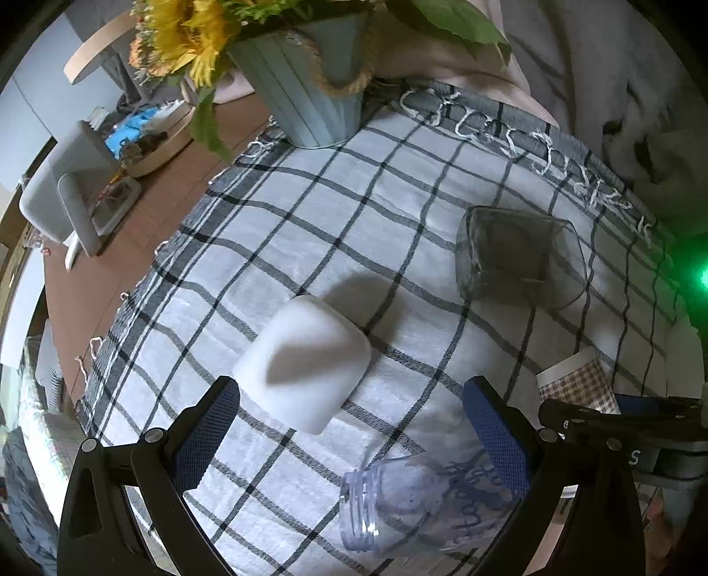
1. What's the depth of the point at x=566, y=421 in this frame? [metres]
Roughly 0.101 metres
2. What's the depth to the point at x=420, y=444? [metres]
Roughly 0.166 metres
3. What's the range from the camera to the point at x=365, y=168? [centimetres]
Roughly 26.0 centimetres
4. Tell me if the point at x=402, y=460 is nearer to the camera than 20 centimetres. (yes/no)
Yes
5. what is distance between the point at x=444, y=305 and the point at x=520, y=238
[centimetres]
Roughly 8.2 centimetres
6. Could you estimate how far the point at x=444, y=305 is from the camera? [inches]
Roughly 7.9 inches
